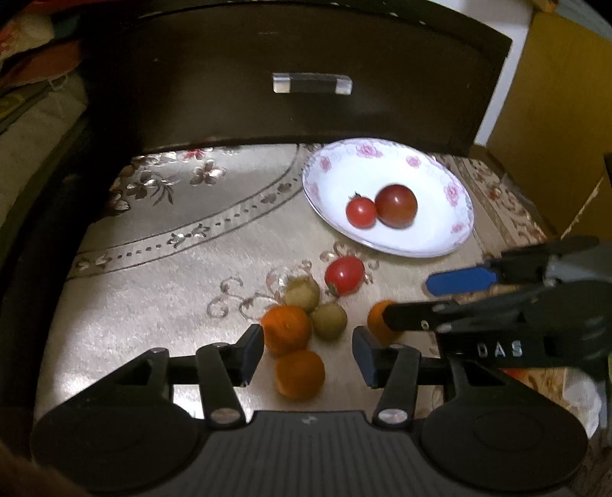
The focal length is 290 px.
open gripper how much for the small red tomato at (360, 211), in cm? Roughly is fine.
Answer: Around 3 cm, I'd say.
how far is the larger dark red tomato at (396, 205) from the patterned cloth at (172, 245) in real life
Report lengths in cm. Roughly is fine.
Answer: Best guess: 20 cm.
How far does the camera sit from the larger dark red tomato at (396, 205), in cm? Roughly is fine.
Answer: 24 cm, roughly.
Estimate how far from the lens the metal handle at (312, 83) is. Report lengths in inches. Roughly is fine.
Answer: I'd estimate 10 in.
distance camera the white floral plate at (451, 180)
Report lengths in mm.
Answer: The white floral plate at (451, 180) sits about 284 mm away.
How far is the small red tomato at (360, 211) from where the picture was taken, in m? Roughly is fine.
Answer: I'd say 0.25 m.
